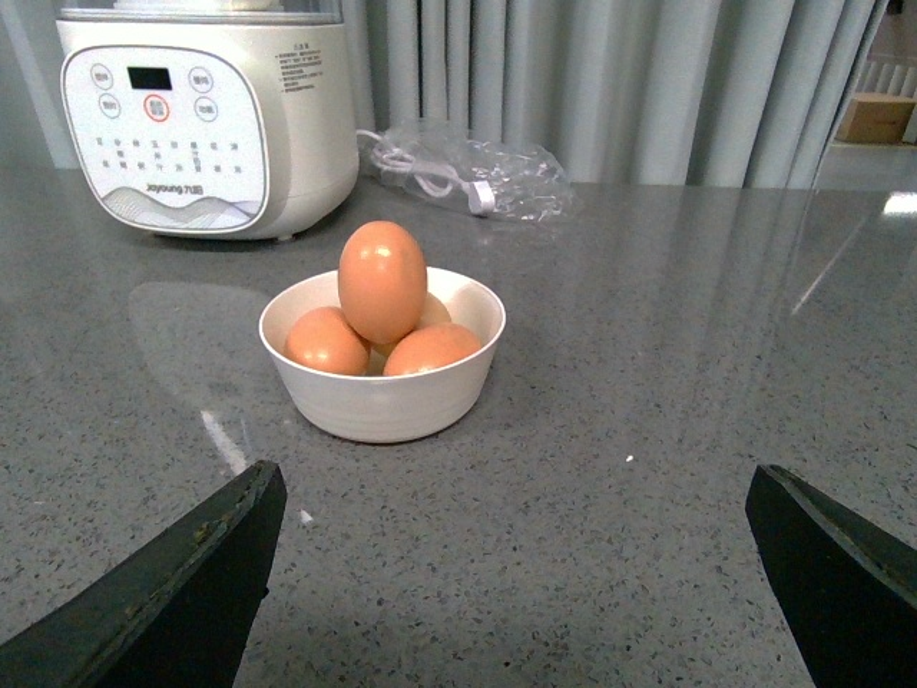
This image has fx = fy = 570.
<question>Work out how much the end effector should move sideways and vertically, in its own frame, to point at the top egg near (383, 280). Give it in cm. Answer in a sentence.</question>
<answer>In the gripper's frame, pointing the fingers straight at the top egg near (383, 280) calls for a shift of 4.3 centimeters left and 3.3 centimeters down.</answer>
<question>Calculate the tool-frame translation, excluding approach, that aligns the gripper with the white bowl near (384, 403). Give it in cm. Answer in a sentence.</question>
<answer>Move the gripper 4.0 centimeters left and 7.1 centimeters down.</answer>
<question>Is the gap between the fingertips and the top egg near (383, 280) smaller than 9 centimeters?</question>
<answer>no</answer>
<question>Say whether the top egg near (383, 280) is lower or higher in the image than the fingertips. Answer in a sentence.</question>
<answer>In the image, the top egg near (383, 280) appears higher than the fingertips.</answer>
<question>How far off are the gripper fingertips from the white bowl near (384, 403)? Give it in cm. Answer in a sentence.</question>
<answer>Distance is 14.8 centimeters.</answer>
